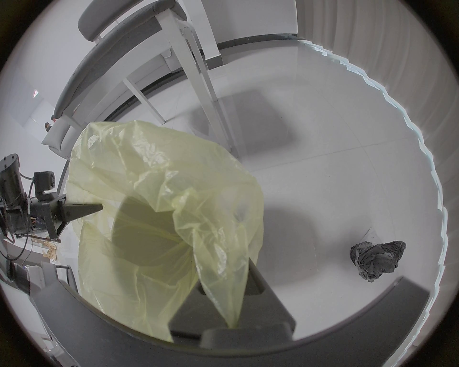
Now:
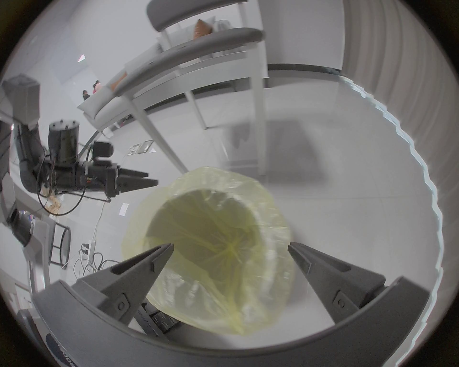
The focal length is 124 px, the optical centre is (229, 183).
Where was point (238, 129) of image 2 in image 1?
[198, 112]
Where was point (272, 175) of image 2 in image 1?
[239, 150]
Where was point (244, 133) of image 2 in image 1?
[203, 115]
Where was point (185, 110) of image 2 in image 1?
[141, 111]
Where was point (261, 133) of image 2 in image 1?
[208, 105]
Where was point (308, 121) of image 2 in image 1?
[269, 86]
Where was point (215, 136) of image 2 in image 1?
[175, 127]
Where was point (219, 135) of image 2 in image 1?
[179, 124]
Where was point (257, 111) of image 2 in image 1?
[193, 81]
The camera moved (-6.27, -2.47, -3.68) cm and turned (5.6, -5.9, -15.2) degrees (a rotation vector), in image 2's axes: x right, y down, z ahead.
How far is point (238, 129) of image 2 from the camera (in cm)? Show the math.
Match in image 1: (198, 112)
Lens distortion: too large to triangulate
Estimated depth ≈ 67.1 cm
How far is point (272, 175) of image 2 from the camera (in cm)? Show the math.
Match in image 1: (239, 150)
Lens distortion: small
Without the rotation = (239, 150) rotated by (-5.6, 5.9, 15.2) degrees = (258, 168)
Disparity in x = 258 - 272 = -14 px
Pixels from centre = 258 - 229 = 29 px
Depth = (focal length × move right - pixels from centre × move ahead) / disparity = (124 × (-6.27) - 29 × (-3.68)) / (-14) = (-777.48 - (-106.72)) / (-14) = -670.76 / (-14) = 47.9 cm
